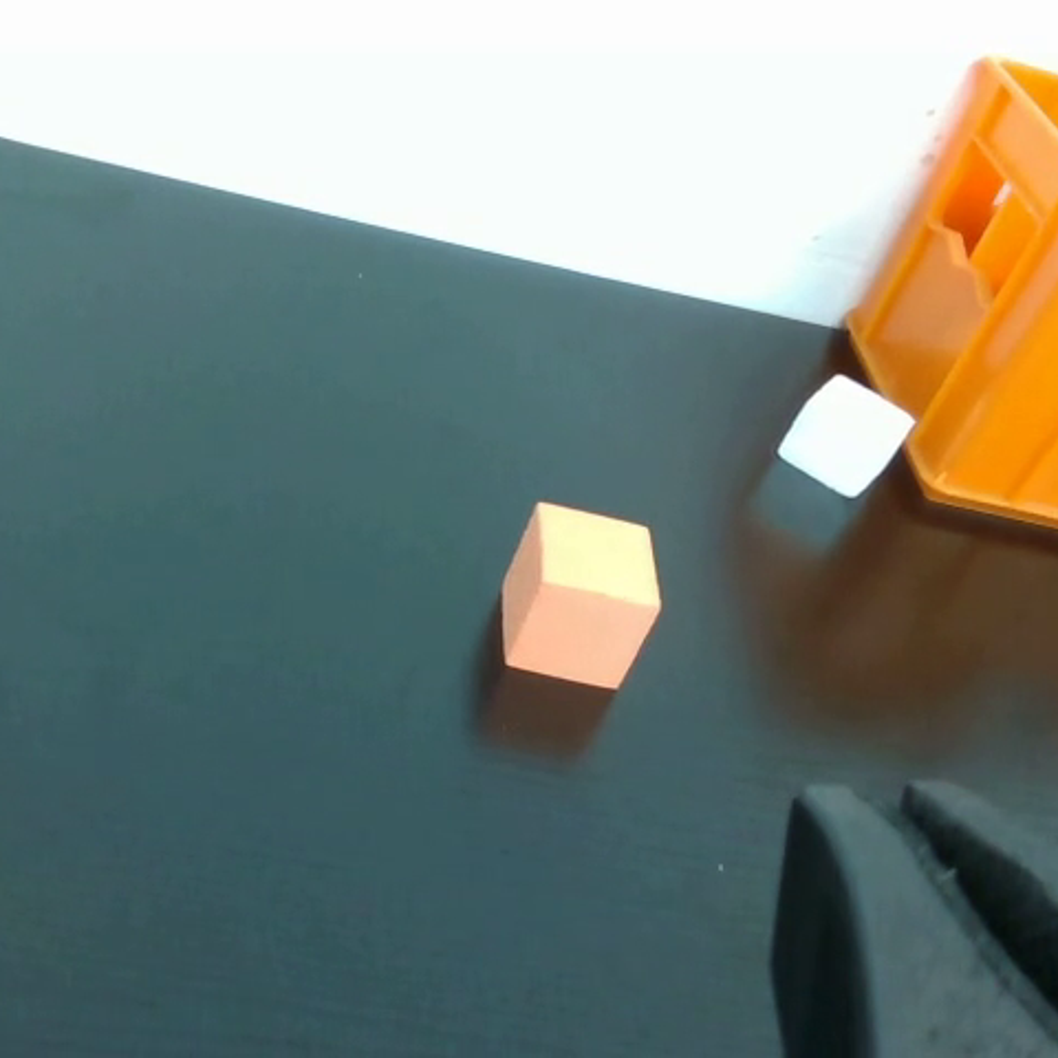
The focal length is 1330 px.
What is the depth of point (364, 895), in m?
0.34
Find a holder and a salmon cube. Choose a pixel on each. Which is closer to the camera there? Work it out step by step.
Holder: pixel (995, 331), depth ≈ 52.3 cm
Salmon cube: pixel (580, 596), depth ≈ 39.7 cm
Comparison: 39.7 < 52.3
Closer: salmon cube
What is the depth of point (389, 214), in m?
0.63
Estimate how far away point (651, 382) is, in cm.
58.1
